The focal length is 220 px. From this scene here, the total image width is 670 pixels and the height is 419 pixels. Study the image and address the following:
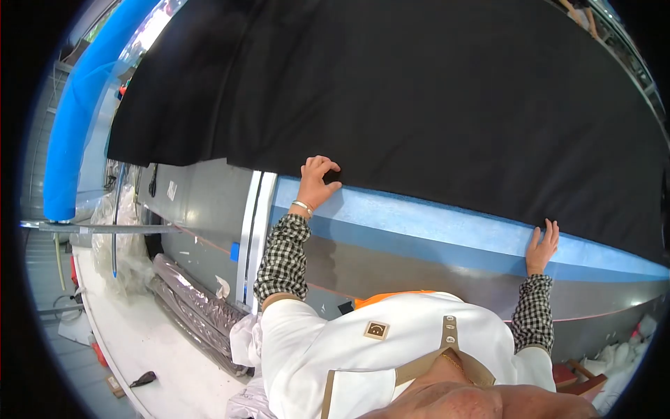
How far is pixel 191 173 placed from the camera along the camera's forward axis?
0.701 meters

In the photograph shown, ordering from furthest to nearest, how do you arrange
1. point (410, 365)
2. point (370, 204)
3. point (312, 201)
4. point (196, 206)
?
point (196, 206), point (370, 204), point (312, 201), point (410, 365)

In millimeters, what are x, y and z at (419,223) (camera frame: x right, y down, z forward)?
(170, 42, 515)

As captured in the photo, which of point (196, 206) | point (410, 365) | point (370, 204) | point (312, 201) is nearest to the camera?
point (410, 365)

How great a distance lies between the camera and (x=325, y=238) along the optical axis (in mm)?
565

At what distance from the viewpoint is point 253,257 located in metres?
0.585

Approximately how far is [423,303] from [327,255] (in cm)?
32.1

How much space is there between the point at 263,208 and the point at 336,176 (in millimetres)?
235

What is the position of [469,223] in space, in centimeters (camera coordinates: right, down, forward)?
(29.9, 4.2, 48.2)

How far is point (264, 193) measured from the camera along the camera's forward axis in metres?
0.587

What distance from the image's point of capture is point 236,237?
1.989 ft

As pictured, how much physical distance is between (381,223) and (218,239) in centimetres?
54.1

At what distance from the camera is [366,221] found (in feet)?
1.780

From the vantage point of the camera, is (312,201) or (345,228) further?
(345,228)

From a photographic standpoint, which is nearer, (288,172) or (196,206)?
(288,172)

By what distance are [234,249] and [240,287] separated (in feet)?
0.411

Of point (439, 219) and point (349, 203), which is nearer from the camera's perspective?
point (439, 219)

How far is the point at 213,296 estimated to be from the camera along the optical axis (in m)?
1.451

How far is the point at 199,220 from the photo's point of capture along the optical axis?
0.662 m

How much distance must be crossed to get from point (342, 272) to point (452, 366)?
40.9 centimetres

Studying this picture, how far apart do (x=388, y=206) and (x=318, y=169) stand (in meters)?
0.196

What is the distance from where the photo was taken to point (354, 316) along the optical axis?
0.280 meters

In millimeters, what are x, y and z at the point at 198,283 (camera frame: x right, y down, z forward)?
(-1487, 753, 1616)
